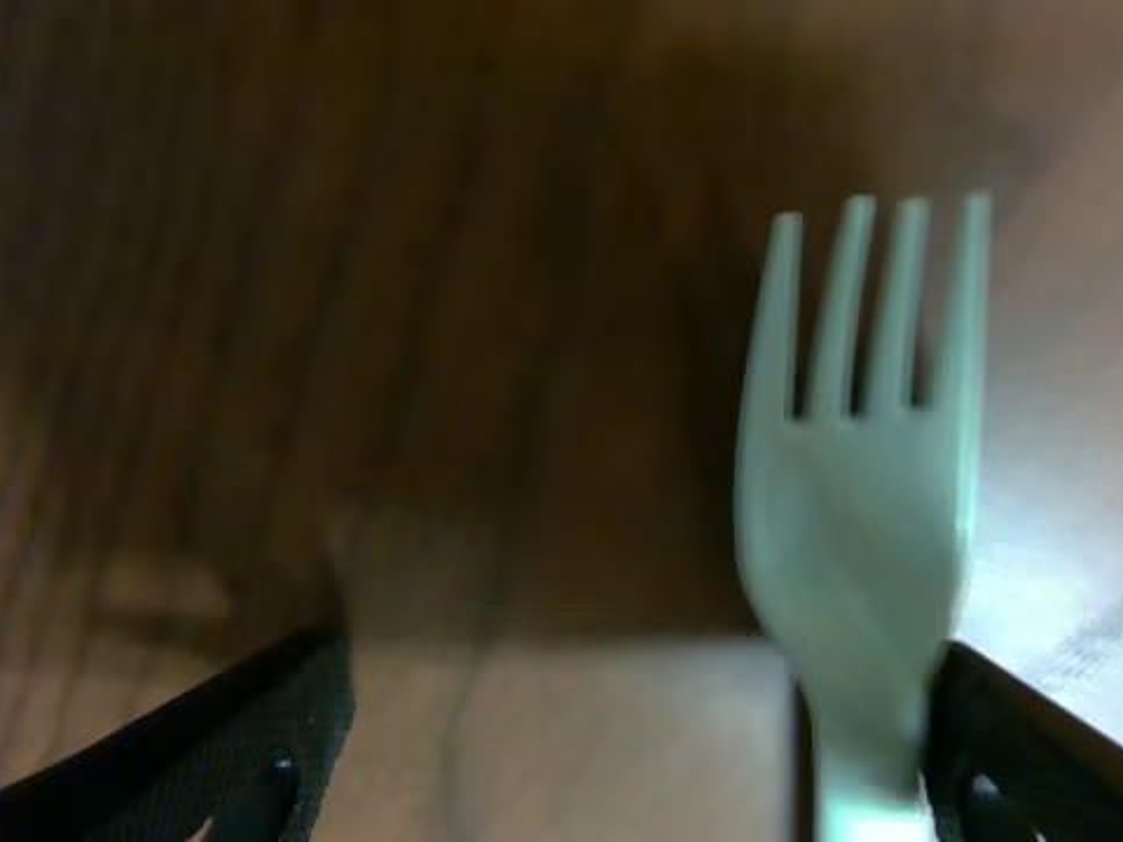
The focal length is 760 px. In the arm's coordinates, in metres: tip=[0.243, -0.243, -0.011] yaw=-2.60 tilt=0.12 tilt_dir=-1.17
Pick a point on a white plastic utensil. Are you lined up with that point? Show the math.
White plastic utensil: pixel (855, 478)
Where the gripper would land: (625, 686)
Offset right in the picture ≈ 0.024 m
Offset up in the picture ≈ 0.031 m
Picture right, in the arm's axes = (cos(yaw), sin(yaw)) = (cos(-2.60), sin(-2.60)) = (-0.857, -0.516)
Picture up, in the arm's axes = (-sin(yaw), cos(yaw)) = (0.516, -0.857)
Move = offset right · picture right + offset up · picture up = 0.024 · (-0.857, -0.516) + 0.031 · (0.516, -0.857) = (-0.005, -0.039) m
Target = tip + move = (0.243, -0.243) + (-0.005, -0.039) = (0.238, -0.282) m
Distance to move = √((-0.005)² + (-0.039)²) = 0.039 m
Lined up (within 0.02 m)? 0.039 ≥ 0.02, so no
